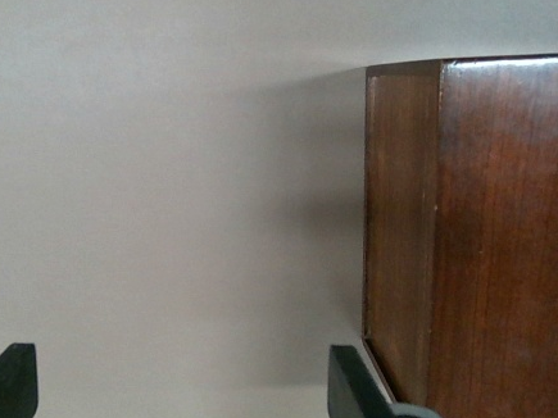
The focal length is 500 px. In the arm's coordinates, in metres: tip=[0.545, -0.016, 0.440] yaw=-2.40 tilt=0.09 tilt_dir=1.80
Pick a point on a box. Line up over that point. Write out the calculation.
Box: at (517, 255)
Spot straight below the gripper: (220, 174)
Offset right in the picture ≈ 0.242 m
Offset up in the picture ≈ -0.038 m
Picture right, in the arm's axes = (cos(yaw), sin(yaw)) = (cos(-2.40), sin(-2.40)) = (-0.737, -0.675)
Picture up, in the arm's axes = (-sin(yaw), cos(yaw)) = (0.675, -0.737)
Move = offset right × picture right + offset up × picture up = 0.242 × (-0.737, -0.675) + (-0.038) × (0.675, -0.737) = (-0.204, -0.135) m
Goal = tip + move = (0.545, -0.016) + (-0.204, -0.135) = (0.341, -0.151) m
Distance to move = √((-0.204)² + (-0.135)²) = 0.245 m
Lined up before the move (within 0.02 m)? 0.245 ≥ 0.02, so no
